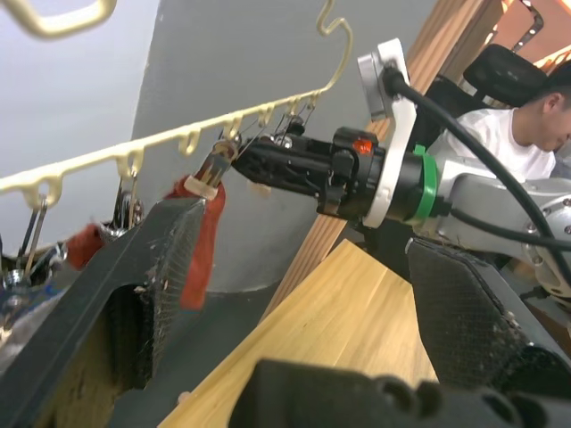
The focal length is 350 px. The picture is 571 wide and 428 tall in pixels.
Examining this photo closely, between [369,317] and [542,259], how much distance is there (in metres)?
0.346

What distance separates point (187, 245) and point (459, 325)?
0.067 metres

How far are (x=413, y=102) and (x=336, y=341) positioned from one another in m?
0.370

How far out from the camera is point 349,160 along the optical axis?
216 mm

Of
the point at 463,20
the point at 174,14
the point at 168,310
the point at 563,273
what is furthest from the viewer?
the point at 174,14

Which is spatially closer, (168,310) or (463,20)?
(168,310)

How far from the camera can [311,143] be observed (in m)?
0.234

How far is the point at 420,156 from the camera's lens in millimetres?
239

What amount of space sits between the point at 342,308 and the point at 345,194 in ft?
1.151

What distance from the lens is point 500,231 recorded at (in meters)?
0.212

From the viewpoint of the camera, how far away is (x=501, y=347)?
0.214ft

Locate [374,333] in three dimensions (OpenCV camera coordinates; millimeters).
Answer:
(131, 172, 500)

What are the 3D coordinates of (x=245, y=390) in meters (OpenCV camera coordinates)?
(-0.006, 0.027, 0.053)

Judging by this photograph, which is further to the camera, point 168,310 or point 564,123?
point 564,123

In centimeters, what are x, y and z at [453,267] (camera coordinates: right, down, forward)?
(4.2, 1.3, 8.5)

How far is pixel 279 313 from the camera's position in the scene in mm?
522

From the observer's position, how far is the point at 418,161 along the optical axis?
0.234 m

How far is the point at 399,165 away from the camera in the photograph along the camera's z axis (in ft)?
0.727

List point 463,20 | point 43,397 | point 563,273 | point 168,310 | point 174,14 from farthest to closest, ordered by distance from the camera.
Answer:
point 174,14, point 463,20, point 563,273, point 168,310, point 43,397

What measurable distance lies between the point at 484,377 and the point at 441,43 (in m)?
0.454

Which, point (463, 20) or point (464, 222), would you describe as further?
point (463, 20)

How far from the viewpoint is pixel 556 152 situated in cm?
91.1

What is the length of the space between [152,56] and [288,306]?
78.6 cm
